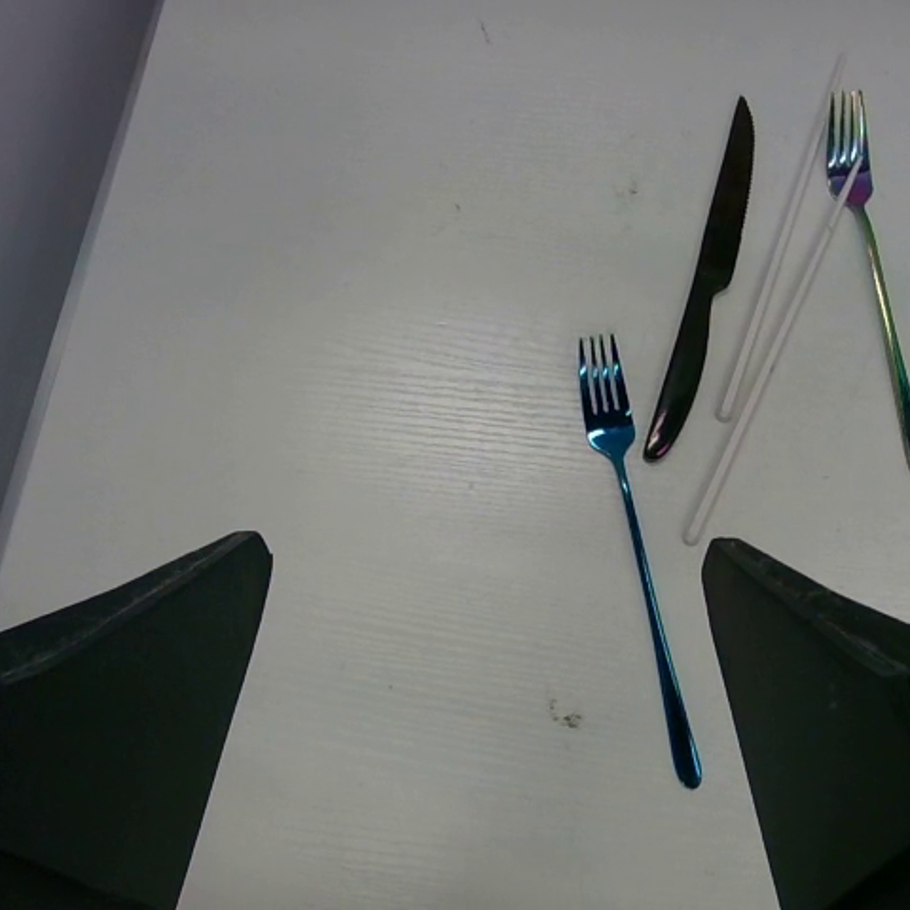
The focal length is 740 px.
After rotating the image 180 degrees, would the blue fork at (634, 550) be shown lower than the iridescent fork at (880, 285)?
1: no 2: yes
1
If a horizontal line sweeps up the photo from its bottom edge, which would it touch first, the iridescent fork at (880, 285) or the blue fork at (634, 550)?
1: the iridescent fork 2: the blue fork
2
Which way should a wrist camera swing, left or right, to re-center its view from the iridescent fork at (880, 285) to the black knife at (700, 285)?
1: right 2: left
2
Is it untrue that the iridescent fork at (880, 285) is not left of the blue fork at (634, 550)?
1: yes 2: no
2
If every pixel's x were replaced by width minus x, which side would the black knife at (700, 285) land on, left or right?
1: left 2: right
1
